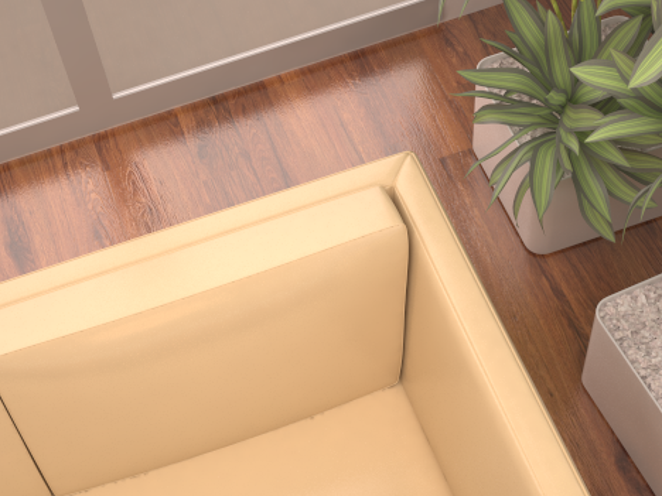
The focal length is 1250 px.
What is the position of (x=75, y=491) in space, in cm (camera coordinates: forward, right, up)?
(249, -52, -49)

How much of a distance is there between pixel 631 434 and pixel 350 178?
37.2 inches

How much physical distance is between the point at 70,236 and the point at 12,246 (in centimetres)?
16

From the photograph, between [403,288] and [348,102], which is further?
[348,102]

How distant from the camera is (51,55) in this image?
3282 millimetres

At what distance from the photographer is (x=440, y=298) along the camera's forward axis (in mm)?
2256

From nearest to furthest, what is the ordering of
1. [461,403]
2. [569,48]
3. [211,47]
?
[461,403]
[569,48]
[211,47]

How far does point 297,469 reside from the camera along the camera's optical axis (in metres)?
2.48

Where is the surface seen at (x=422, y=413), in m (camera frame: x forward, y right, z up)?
(2.51, 0.18, -0.33)

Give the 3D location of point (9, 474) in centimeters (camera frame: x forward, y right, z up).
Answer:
(237, -63, -44)

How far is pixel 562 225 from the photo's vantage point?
10.3 feet

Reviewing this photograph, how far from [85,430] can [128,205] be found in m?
1.17

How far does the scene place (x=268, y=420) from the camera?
249 centimetres

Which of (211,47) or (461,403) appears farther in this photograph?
(211,47)

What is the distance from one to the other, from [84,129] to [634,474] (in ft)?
5.76

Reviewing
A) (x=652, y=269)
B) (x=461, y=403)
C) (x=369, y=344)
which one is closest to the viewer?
(x=461, y=403)

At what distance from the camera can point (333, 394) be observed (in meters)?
2.52

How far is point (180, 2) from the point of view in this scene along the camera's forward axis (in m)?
3.30

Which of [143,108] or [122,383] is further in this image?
[143,108]

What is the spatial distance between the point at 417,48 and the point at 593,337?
3.91 ft

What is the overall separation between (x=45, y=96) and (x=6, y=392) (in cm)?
135

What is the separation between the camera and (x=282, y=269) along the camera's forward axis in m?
2.25

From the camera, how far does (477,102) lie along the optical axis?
326cm
